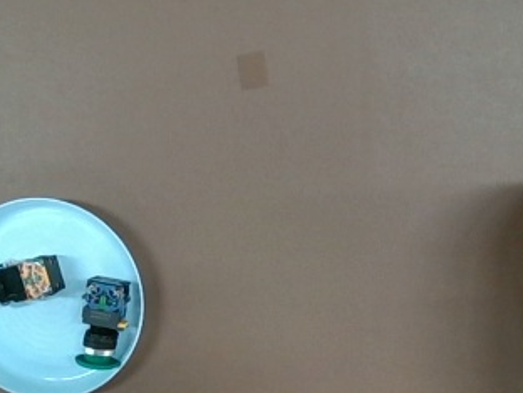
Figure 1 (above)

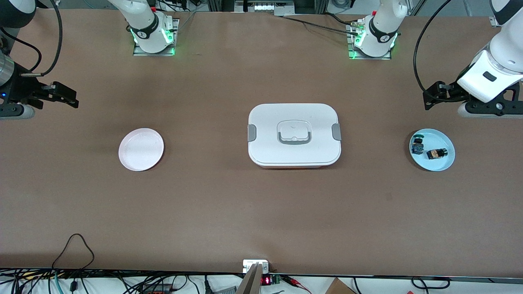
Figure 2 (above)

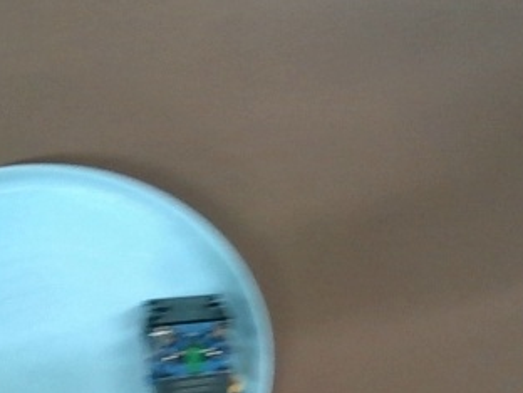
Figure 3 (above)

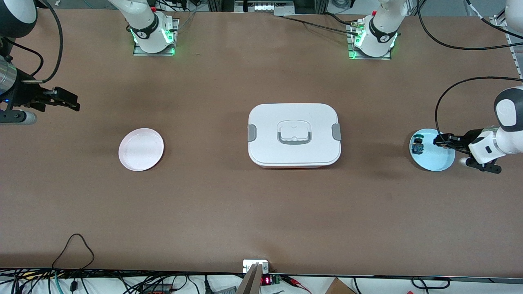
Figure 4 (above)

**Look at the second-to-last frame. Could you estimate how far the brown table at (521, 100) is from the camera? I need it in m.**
0.305 metres

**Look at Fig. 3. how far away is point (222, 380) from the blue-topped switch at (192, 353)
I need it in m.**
0.018 metres

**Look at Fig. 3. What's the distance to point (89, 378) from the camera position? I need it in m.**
0.278 metres

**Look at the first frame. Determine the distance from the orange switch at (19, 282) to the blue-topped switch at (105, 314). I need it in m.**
0.082 metres

